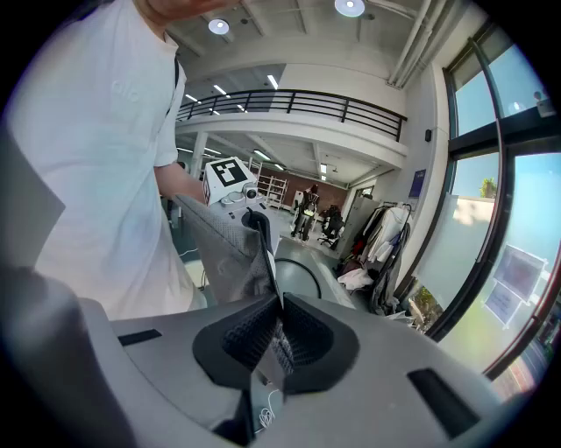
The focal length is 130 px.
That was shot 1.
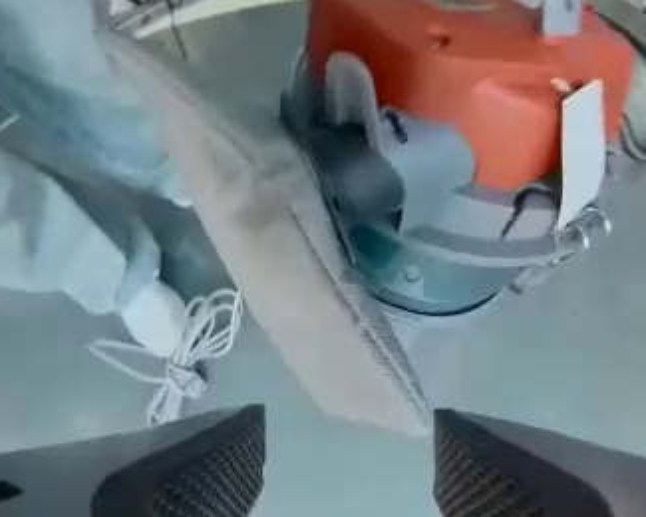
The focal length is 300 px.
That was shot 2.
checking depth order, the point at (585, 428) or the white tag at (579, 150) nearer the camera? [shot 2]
white tag at (579, 150)
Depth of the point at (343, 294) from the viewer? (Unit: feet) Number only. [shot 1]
6.1
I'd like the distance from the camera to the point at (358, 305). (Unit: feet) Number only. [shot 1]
5.4
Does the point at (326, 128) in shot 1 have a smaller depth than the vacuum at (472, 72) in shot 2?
no
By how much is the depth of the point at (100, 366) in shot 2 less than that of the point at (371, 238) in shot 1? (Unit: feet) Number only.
4.2
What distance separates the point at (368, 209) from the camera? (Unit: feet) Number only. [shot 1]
9.9
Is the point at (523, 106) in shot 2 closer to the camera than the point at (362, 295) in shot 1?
yes
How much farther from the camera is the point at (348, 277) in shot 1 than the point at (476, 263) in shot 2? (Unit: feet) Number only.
6.0
